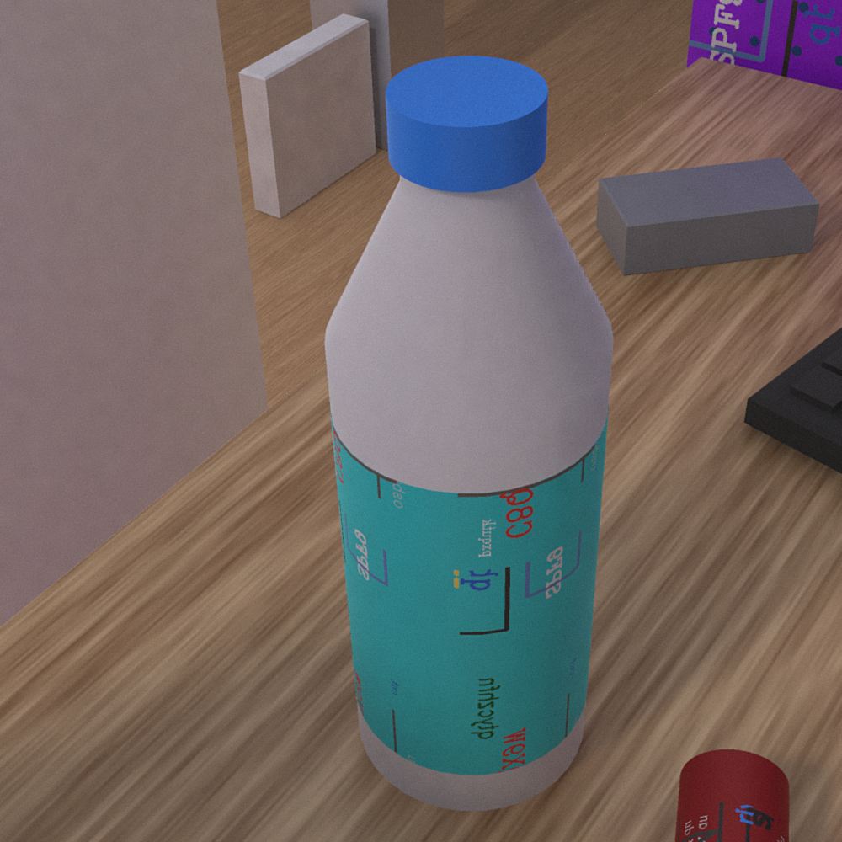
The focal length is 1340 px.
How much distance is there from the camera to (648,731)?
14.01 inches

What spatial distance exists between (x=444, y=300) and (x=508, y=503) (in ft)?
0.151

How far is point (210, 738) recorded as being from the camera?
358 millimetres

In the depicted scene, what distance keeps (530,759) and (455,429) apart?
11.0cm

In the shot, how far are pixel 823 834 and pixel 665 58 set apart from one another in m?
2.505

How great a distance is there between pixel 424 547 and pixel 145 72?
0.640 meters

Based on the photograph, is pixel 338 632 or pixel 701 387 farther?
pixel 701 387

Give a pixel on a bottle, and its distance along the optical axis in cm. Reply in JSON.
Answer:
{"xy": [469, 448], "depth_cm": 26.3}

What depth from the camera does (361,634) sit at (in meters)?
0.319

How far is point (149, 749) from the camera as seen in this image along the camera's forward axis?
1.167 ft

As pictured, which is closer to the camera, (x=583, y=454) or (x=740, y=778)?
(x=583, y=454)

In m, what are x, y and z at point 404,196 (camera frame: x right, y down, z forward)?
(-0.003, -0.043, 0.256)

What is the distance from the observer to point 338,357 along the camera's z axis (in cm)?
27.2

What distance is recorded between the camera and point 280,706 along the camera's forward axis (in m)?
0.366

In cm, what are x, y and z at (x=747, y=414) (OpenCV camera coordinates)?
(10.9, -0.2, 44.9)

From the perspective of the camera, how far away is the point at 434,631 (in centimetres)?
29.8

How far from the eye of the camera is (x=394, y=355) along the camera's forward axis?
0.260 m
